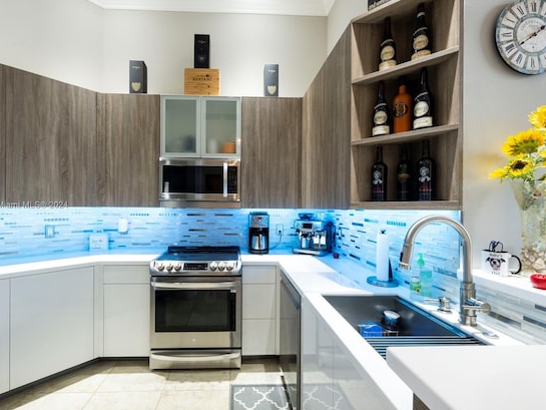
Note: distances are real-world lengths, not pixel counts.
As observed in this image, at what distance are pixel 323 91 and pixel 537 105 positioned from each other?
1.17 m

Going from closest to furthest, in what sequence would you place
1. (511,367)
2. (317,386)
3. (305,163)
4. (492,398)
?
(492,398), (511,367), (317,386), (305,163)

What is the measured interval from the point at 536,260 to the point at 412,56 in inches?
38.4

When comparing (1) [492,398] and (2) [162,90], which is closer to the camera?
(1) [492,398]

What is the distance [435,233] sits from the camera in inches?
56.9

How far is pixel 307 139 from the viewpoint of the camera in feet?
8.42

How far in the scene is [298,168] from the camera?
273 centimetres

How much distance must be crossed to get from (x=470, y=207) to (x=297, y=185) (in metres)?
1.64

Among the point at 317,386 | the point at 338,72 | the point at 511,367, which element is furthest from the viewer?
the point at 338,72

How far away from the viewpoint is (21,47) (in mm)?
2378

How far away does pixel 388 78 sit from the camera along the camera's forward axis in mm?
1503

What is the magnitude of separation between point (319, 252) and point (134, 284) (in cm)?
159

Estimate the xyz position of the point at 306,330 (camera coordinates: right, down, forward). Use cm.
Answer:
(17, 65, 155)

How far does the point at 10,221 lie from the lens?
2.35 metres

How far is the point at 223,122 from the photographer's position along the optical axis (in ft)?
8.69

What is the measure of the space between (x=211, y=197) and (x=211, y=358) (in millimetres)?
1303

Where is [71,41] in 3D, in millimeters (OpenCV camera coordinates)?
(-1844, -1493, 2662)

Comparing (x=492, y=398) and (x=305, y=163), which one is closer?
(x=492, y=398)

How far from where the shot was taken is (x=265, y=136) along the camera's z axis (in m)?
2.70

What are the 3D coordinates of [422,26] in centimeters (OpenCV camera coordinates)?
(66, -79, 136)

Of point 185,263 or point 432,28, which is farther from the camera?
point 185,263

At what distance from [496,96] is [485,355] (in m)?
1.11

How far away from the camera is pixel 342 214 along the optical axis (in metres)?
2.68
